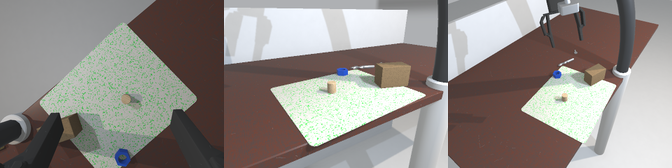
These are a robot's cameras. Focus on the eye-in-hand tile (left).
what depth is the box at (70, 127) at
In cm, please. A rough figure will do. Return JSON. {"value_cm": 35}
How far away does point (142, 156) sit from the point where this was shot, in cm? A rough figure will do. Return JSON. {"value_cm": 40}
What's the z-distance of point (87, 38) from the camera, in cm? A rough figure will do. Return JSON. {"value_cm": 133}
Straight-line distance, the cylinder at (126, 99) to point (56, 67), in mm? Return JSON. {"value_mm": 1154}
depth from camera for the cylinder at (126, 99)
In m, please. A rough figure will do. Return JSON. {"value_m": 0.37}
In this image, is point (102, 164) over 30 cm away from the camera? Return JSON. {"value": true}
